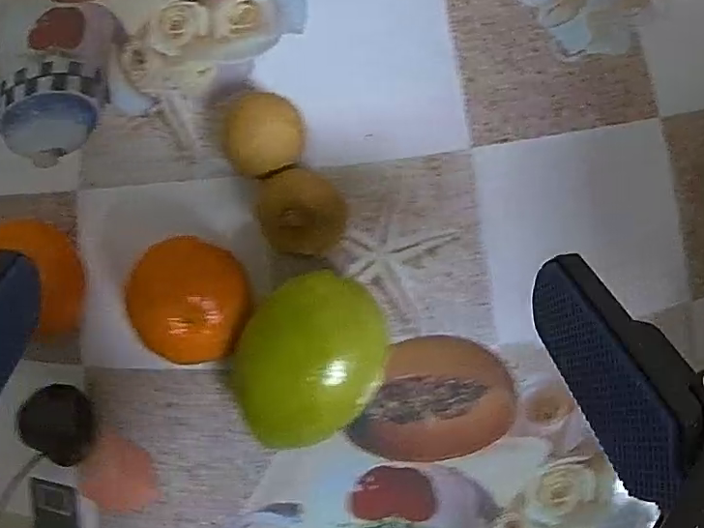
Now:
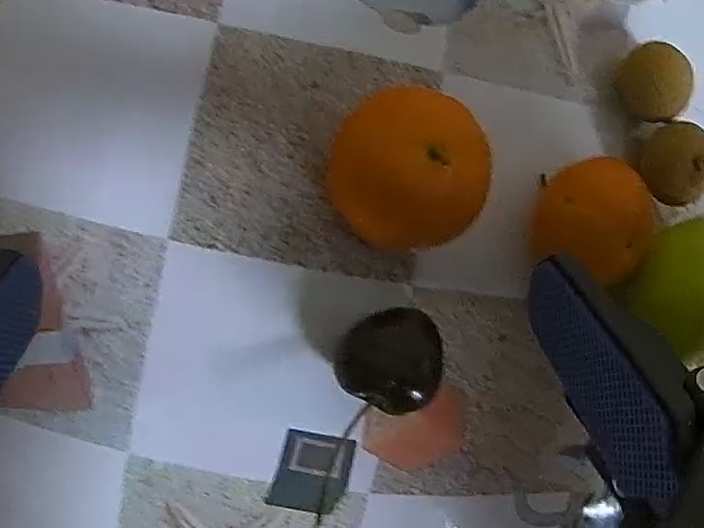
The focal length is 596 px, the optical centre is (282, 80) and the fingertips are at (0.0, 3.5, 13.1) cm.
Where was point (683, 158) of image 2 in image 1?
[273, 213]
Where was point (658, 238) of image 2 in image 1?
[263, 302]
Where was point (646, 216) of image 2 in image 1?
[234, 282]
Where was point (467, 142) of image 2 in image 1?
[46, 258]
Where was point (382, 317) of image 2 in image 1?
[37, 393]
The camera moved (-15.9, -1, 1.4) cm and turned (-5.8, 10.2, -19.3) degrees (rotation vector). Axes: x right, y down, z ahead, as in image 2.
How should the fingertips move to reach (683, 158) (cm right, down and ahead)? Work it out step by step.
Same point in image 1: (273, 213)
Lens distortion: too large to triangulate
Depth ≈ 14.7 cm
Right of the camera ≈ 11.9 cm
Down from the camera ≈ 2.3 cm
Offset = (right, down, depth) - fingertips = (11.9, 2.3, 14.7) - (0.0, 3.5, 13.1) = (11.9, -1.2, 1.6) cm
Between the fingers? no
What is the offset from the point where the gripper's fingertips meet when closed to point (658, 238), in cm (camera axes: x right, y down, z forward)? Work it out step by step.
Same point in image 1: (263, 302)
Lens distortion: too large to triangulate
Depth ≈ 14.2 cm
Right of the camera ≈ 10.8 cm
Down from the camera ≈ 4.5 cm
Offset = (right, down, depth) - fingertips = (10.8, 4.5, 14.2) - (0.0, 3.5, 13.1) = (10.8, 1.0, 1.1) cm
Between the fingers? no
